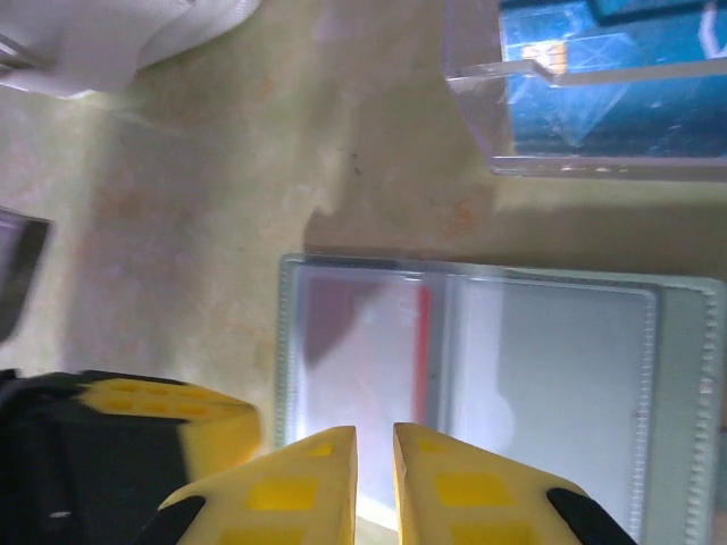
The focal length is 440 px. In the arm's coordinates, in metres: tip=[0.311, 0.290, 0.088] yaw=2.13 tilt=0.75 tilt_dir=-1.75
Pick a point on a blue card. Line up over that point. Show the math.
Blue card: pixel (636, 114)
Going straight down, the gripper lands at: (486, 388)
Gap right in the image ≈ 0.047 m
Gap up in the image ≈ 0.077 m
Image right, in the arm's axes = (cos(yaw), sin(yaw)) = (cos(2.13), sin(2.13)) = (-0.531, 0.848)
Image up, in the arm's axes = (-sin(yaw), cos(yaw)) = (-0.848, -0.531)
Move = gap right × image right + gap up × image up = 0.047 × (-0.531, 0.848) + 0.077 × (-0.848, -0.531) = (-0.090, -0.001) m
Target = tip + move = (0.311, 0.290) + (-0.090, -0.001) = (0.221, 0.289) m
Distance to move = √((-0.090)² + (-0.001)²) = 0.090 m
Lined up before moving (within 0.02 m)? 0.090 ≥ 0.02, so no
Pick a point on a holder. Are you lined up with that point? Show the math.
Holder: pixel (682, 386)
Going straight down, the gripper lands at: (486, 388)
Gap right in the image ≈ 0.053 m
Gap up in the image ≈ 0.006 m
Image right, in the arm's axes = (cos(yaw), sin(yaw)) = (cos(2.13), sin(2.13)) = (-0.531, 0.848)
Image up, in the arm's axes = (-sin(yaw), cos(yaw)) = (-0.848, -0.531)
Move = gap right × image right + gap up × image up = 0.053 × (-0.531, 0.848) + 0.006 × (-0.848, -0.531) = (-0.033, 0.042) m
Target = tip + move = (0.311, 0.290) + (-0.033, 0.042) = (0.278, 0.332) m
Distance to move = √((-0.033)² + 0.042²) = 0.053 m
Lined up (within 0.02 m)? 0.053 ≥ 0.02, so no
